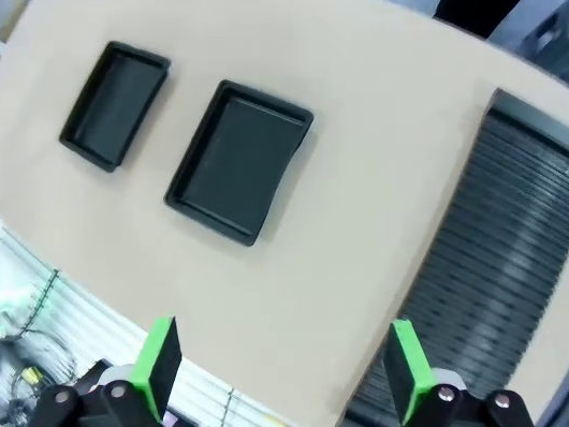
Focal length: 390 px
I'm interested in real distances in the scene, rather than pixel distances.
Input: dist point (315, 254) to point (9, 371)?
Output: About 33.9 inches.
Input: Check if point (442, 78) is closer to camera than point (41, 250).
Output: Yes.
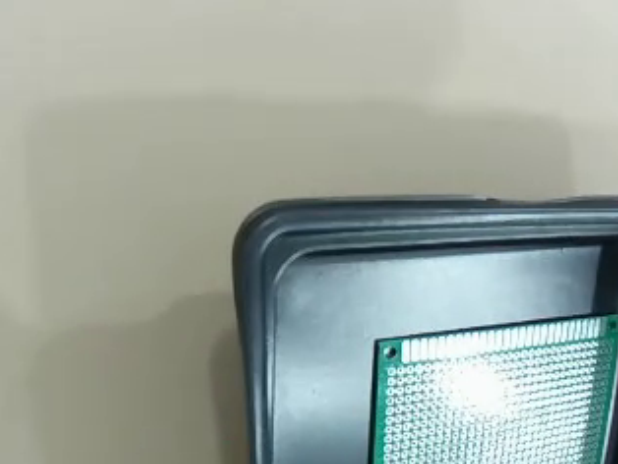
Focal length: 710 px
Input: dist point (518, 232) to point (571, 146)?
Output: About 3.1 inches.
Input: Check if point (528, 126) is closer to camera than point (241, 168).
Output: No.
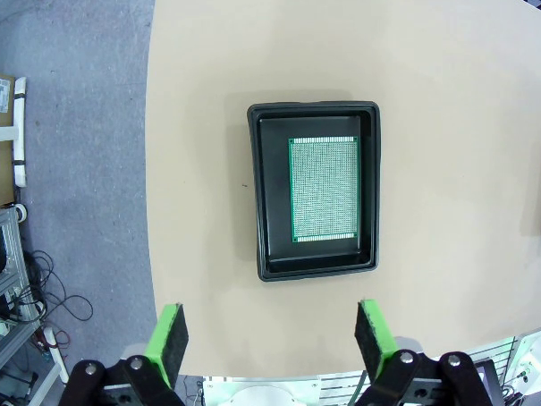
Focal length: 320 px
Input: dist point (189, 134) to point (156, 158)?
Output: About 1.8 inches.
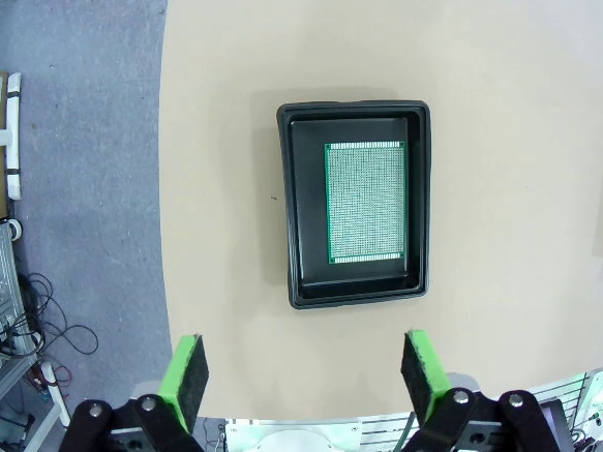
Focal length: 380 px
Input: dist point (120, 368) to point (435, 91)?
Output: About 59.9 inches.
